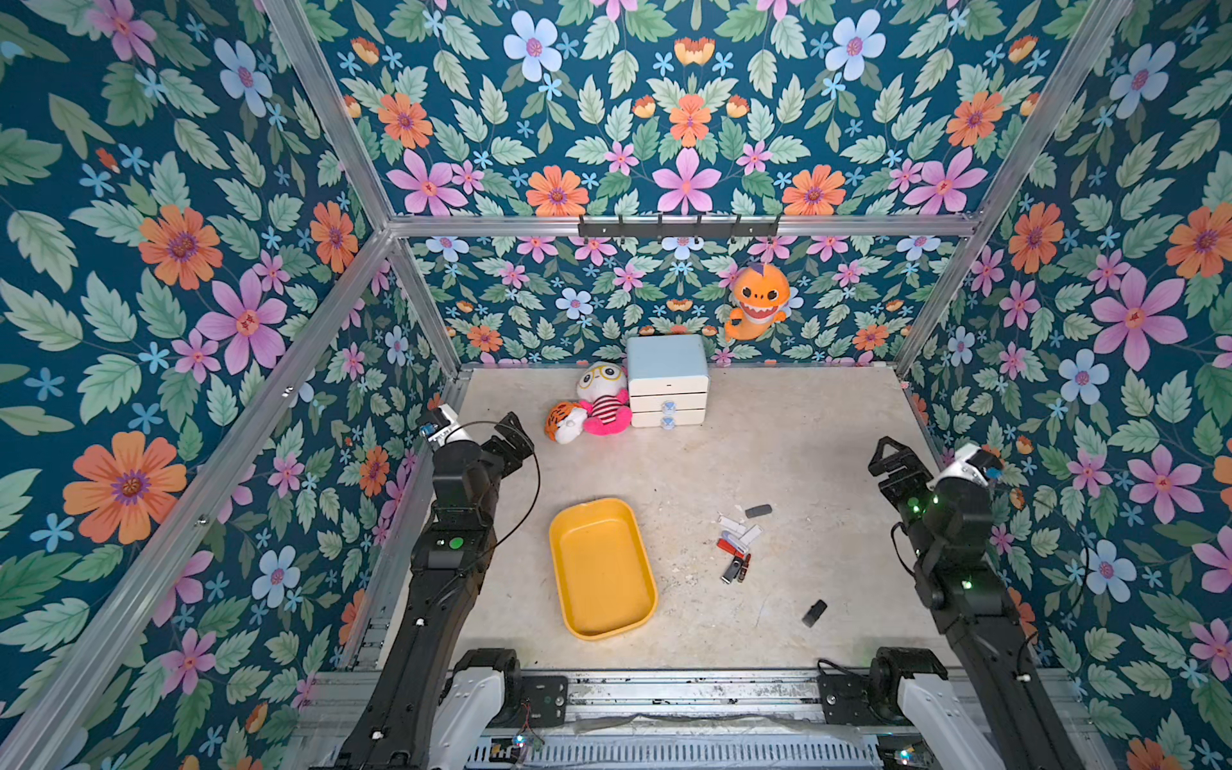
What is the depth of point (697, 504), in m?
0.984
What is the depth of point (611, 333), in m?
1.192
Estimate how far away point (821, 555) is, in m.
0.922
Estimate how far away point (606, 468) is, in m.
1.036
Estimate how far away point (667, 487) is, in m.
1.007
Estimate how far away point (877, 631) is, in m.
0.837
